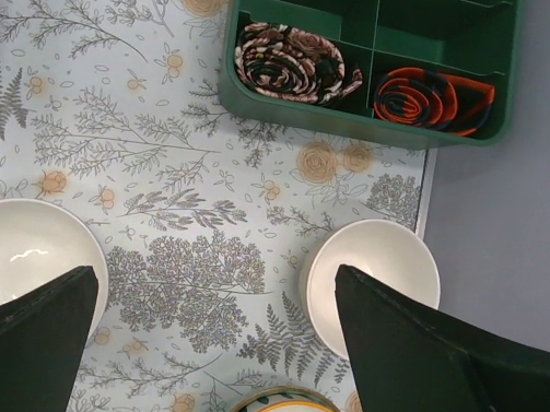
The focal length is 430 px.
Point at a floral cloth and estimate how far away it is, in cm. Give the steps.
Position in the image: (413, 95)
Opposite edges: (376, 89), (489, 112)
Size in the image = sqrt((489 - 376)^2 + (112 - 89)^2) = 115 px
Real size: about 9.2 cm
Depth = focal length * real size / size in the image = 430 * 9.2 / 115 = 34.4 cm
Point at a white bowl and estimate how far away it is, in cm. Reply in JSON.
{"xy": [11, 245], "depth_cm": 33.8}
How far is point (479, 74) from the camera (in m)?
0.354
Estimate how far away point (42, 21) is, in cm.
35.3
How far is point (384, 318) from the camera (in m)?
0.105
